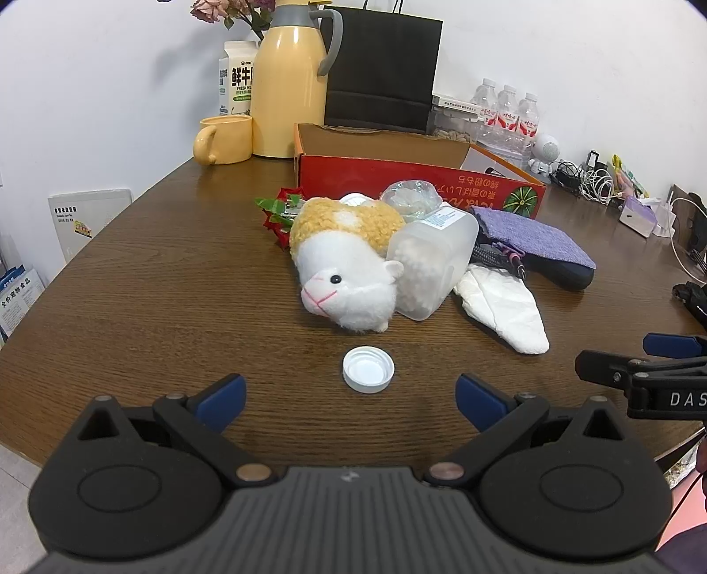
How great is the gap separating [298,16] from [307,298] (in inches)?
20.60

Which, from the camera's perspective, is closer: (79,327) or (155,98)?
(79,327)

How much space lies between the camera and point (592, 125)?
68.7 cm

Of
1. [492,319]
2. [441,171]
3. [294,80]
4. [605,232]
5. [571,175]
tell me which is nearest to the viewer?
[492,319]

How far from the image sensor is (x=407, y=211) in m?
0.287

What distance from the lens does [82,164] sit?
2.393 feet

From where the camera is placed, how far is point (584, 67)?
1.907 ft

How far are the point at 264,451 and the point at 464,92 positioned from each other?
33.72 inches

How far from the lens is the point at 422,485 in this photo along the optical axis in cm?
5.6

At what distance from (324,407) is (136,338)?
0.451 feet

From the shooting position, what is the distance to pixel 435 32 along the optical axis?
19.77 inches

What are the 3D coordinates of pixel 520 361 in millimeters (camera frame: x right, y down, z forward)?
(123, 48, 214)

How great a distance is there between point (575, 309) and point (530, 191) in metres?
0.181

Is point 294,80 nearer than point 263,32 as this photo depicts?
Yes

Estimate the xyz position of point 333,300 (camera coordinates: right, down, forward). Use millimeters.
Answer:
(-10, 4, 192)

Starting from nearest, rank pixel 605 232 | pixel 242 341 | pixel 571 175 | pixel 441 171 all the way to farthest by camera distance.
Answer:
pixel 242 341 → pixel 441 171 → pixel 605 232 → pixel 571 175

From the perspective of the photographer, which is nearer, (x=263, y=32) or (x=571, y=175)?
(x=263, y=32)

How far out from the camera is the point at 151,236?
0.983ft

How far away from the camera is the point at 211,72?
633 millimetres

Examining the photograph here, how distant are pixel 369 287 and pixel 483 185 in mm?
254

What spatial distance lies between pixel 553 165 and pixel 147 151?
44.89 inches

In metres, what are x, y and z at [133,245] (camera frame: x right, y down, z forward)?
(-0.222, -0.050, 0.282)

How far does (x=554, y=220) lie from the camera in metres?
0.481
